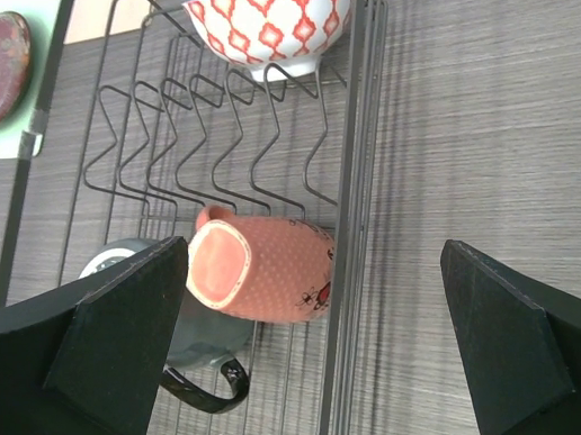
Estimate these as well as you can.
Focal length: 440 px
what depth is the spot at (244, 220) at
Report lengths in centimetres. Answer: 24.6 cm
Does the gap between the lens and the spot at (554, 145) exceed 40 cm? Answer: no
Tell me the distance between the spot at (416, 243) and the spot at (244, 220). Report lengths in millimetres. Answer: 121 mm
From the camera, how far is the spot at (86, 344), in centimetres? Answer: 9.0 cm
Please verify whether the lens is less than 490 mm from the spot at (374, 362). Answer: yes
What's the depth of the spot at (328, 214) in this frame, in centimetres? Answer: 32.9 cm
